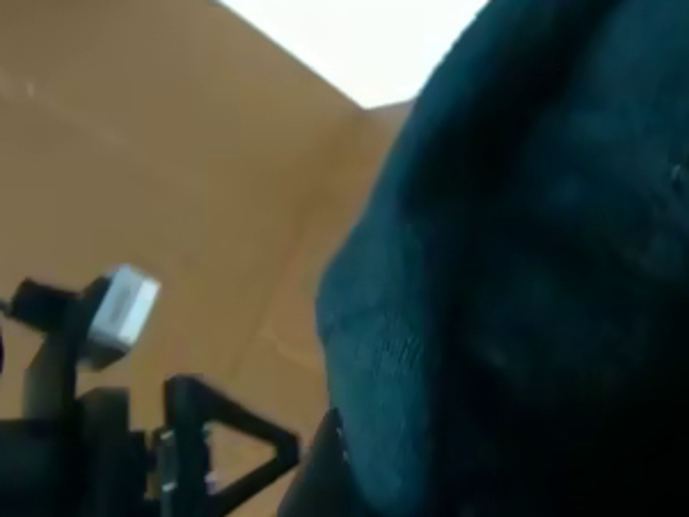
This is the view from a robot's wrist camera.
### Quick one: depth of the spot at (415, 10)? Answer in inches. Format: JSON
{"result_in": 28.8}

### Quick one: depth of the spot at (214, 495)? Answer in inches. Format: JSON
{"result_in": 12.9}

### Quick one: depth of the spot at (305, 120)? Answer in inches. Format: JSON
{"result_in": 38.3}

### Quick one: depth of the spot at (193, 56)? Answer in inches. Format: JSON
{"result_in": 35.6}

### Quick one: depth of the spot at (252, 30)? Answer in inches. Format: JSON
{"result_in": 36.7}

